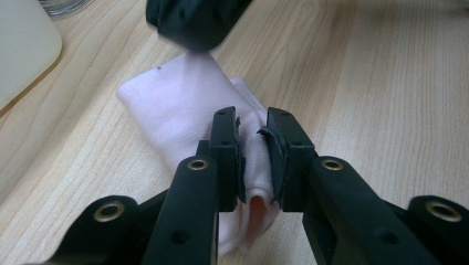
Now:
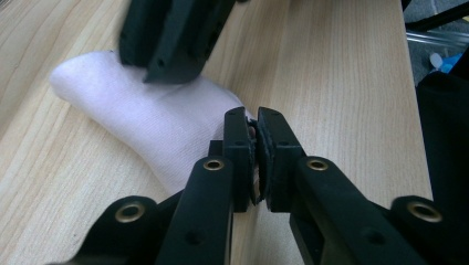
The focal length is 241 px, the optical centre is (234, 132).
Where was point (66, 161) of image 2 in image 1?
[125, 161]
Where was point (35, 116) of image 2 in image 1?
[102, 114]
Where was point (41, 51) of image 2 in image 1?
[112, 52]
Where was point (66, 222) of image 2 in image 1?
hidden
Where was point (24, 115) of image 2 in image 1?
[93, 111]
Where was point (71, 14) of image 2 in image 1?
[141, 20]
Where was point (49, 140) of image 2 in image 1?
[111, 139]
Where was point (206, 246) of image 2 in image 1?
on the gripper
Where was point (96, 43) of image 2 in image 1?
[162, 50]
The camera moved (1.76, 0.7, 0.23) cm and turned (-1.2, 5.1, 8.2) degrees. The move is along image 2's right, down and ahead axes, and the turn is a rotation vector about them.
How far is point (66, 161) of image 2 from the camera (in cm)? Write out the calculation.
Match in image 1: (125, 161)
Lens distortion: small
With the camera's turn undone = (125, 161) rotated by (1.2, -5.1, -8.2) degrees = (104, 175)
Disparity in x = 104 − 66 = 38 px
Pixels from centre = 104 − 234 = -130 px
Depth = (focal length × move right − pixels from centre × move ahead) ÷ disparity = (241 × 1.76 − (-130) × 0.23) ÷ 38 = (424.16 − (-29.9)) ÷ 38 = 454.06 ÷ 38 = 11.9 cm
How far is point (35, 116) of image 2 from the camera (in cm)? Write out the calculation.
Match in image 1: (102, 114)
Lens distortion: small
With the camera's turn undone = (102, 114) rotated by (1.2, -5.1, -8.2) degrees = (71, 129)
Disparity in x = 71 − 35 = 36 px
Pixels from centre = 71 − 234 = -163 px
Depth = (focal length × move right − pixels from centre × move ahead) ÷ disparity = (241 × 1.76 − (-163) × 0.23) ÷ 36 = (424.16 − (-37.49)) ÷ 36 = 461.65 ÷ 36 = 12.8 cm
